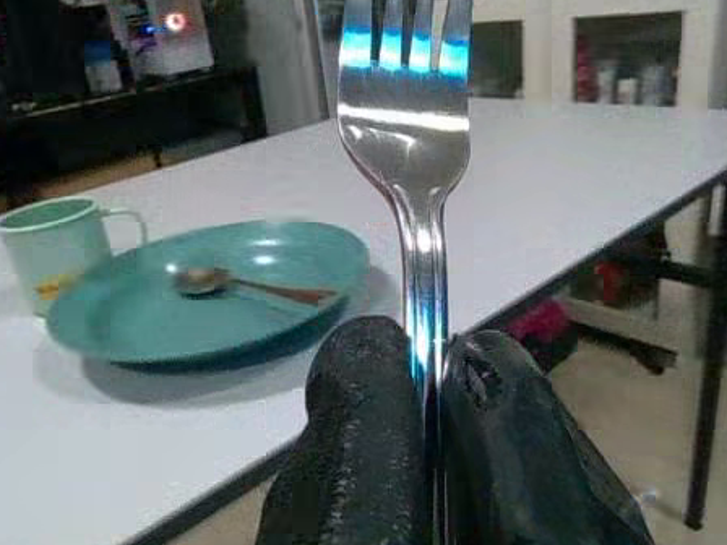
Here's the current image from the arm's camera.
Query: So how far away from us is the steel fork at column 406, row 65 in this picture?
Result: 12.4 centimeters from the camera.
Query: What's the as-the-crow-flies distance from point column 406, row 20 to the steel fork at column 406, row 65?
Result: I get 0.9 centimeters.
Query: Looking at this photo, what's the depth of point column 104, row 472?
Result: It's 33.0 centimeters away.
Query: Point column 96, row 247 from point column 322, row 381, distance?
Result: It's about 46.3 centimeters.
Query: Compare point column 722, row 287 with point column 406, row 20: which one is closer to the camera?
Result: Point column 406, row 20 is closer.
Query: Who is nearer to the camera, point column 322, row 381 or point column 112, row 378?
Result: The closer one is point column 322, row 381.
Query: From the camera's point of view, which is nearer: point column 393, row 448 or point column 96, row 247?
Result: Point column 393, row 448.
